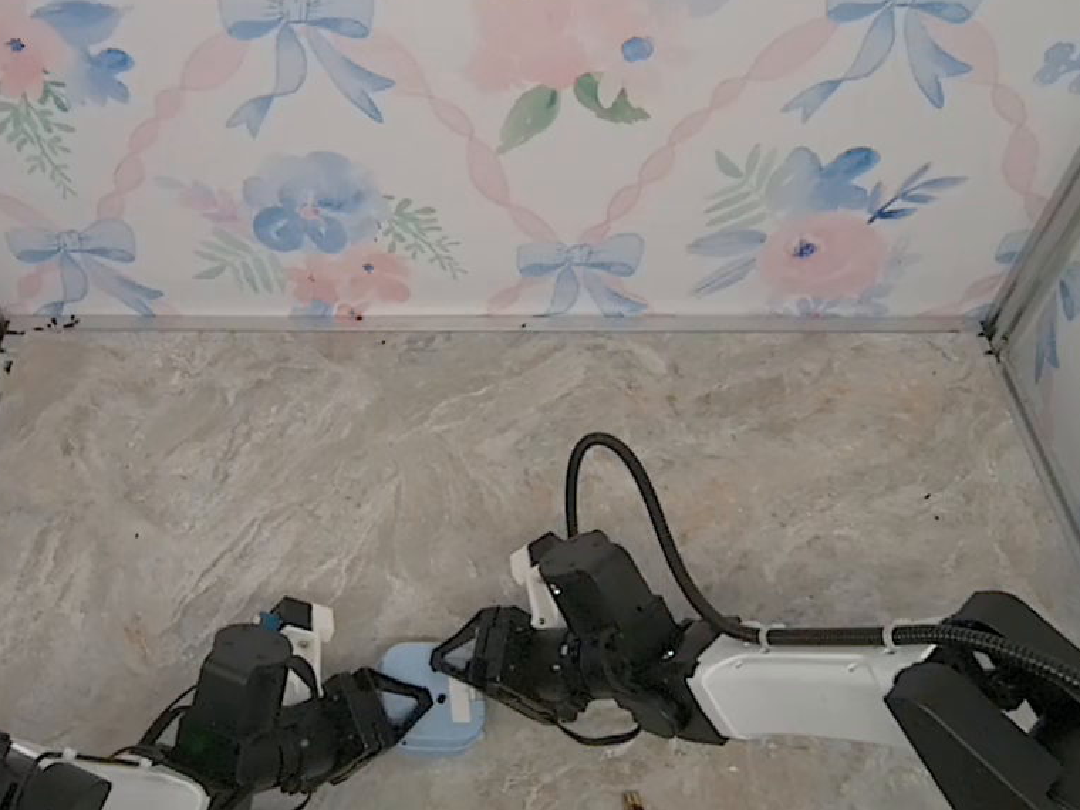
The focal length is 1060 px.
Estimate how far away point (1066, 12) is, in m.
0.984
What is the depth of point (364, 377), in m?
1.187
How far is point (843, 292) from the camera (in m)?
1.255
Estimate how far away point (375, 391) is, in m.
1.179
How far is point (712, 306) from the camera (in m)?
1.262
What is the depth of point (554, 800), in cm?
89.1
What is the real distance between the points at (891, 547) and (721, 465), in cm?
18.3
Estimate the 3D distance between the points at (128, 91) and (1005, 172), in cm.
90.7
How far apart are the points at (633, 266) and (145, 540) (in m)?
0.617
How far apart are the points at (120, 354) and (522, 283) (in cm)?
46.9
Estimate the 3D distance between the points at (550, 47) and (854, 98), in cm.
31.0
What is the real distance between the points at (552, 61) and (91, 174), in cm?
48.9
